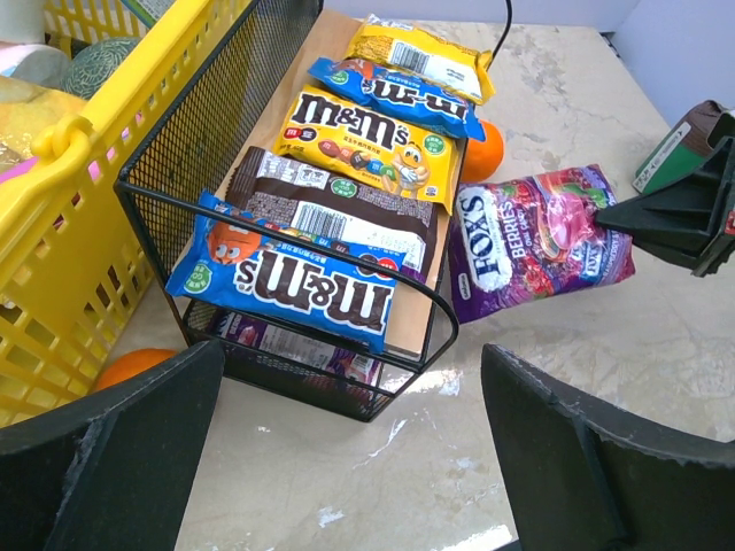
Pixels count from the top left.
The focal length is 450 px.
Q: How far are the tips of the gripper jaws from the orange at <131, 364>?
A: Looks like 9.8 inches.
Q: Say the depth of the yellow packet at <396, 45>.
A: Close to 13.8 inches.
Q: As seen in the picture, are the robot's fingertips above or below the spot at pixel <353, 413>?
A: The robot's fingertips appear above the spot at pixel <353, 413> in the picture.
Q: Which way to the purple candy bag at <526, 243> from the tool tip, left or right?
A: The purple candy bag at <526, 243>? right.
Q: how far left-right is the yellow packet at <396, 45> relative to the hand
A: 1.1 inches to the right, approximately.
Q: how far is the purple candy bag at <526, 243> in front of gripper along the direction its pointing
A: Approx. 7.3 inches.
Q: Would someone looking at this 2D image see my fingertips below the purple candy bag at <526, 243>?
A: Yes.
